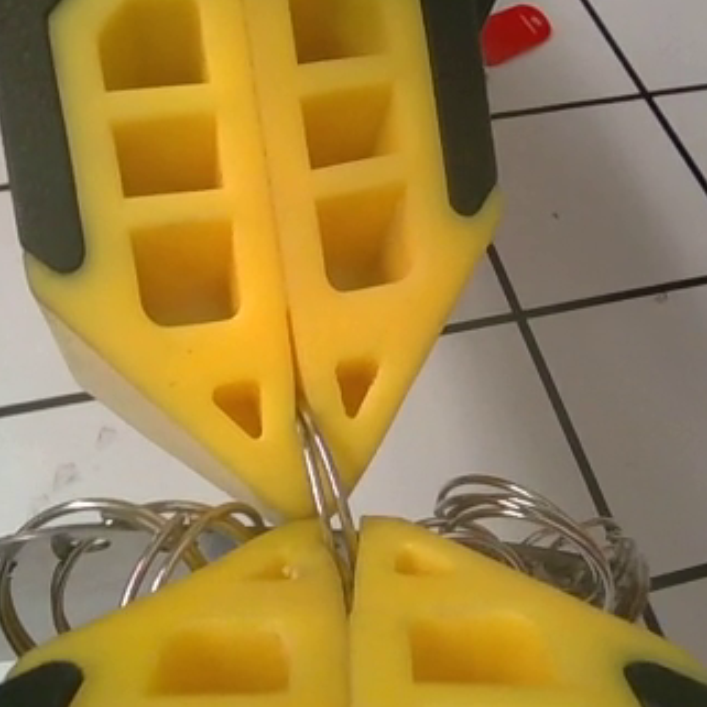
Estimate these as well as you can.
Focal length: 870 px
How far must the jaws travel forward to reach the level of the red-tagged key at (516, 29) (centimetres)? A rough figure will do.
Around 35 centimetres forward.
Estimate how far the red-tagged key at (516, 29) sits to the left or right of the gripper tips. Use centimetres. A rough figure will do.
That's 8 centimetres right.
